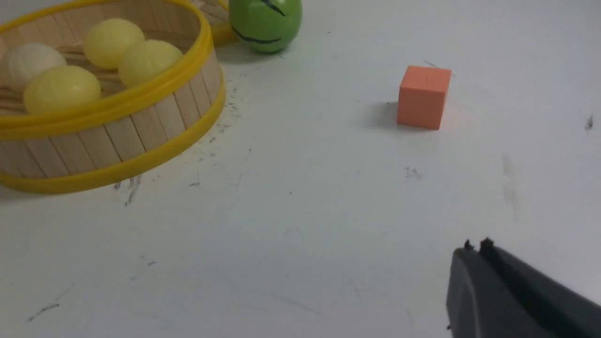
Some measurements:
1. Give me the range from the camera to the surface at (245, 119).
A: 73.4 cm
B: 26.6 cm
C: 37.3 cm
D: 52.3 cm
C
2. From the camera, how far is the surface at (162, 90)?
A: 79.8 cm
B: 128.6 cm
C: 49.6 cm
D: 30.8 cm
D
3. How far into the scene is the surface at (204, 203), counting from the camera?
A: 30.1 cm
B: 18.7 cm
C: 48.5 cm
A
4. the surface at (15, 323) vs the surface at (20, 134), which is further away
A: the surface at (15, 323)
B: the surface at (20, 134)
B
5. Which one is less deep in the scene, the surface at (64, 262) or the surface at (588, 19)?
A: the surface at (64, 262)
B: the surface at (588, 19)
A
